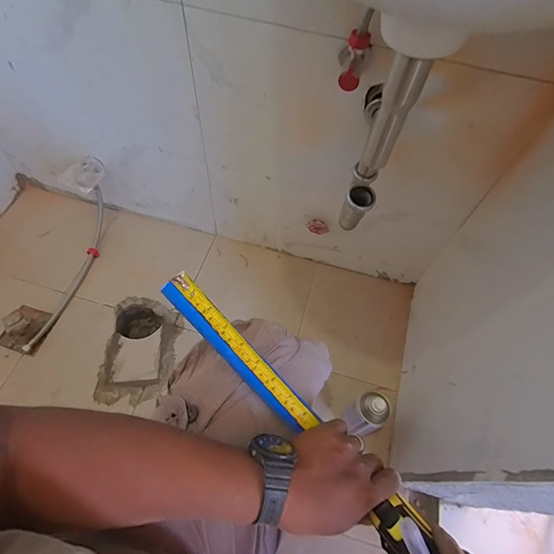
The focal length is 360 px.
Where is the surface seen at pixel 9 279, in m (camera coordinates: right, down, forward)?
(-0.695, 0.007, 0.931)

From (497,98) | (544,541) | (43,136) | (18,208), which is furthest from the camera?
(18,208)

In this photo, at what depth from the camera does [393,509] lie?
0.34 meters

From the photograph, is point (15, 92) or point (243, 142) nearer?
point (243, 142)

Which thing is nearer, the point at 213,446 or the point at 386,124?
the point at 213,446

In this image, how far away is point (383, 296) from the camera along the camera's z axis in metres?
0.96

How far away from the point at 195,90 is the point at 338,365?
0.66m

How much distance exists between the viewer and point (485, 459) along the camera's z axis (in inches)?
16.83

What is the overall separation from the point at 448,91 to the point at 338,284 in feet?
1.77

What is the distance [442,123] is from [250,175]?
38.6 centimetres

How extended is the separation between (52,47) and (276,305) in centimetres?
69.6

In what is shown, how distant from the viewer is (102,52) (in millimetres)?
639

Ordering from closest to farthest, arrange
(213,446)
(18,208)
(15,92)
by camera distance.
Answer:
(213,446), (15,92), (18,208)

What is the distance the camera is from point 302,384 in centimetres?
42.6

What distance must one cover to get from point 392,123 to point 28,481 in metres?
0.47

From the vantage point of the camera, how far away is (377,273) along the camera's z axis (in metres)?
0.96

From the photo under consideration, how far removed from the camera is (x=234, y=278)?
95.2cm

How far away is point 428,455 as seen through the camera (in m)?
0.59

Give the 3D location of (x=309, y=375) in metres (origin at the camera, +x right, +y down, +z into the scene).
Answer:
(0.040, 0.120, 0.439)

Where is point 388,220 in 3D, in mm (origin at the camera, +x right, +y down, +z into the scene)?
(243, -123, 777)

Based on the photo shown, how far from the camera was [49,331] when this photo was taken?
0.87 meters

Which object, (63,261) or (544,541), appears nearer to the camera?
(544,541)

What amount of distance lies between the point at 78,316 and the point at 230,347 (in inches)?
26.61
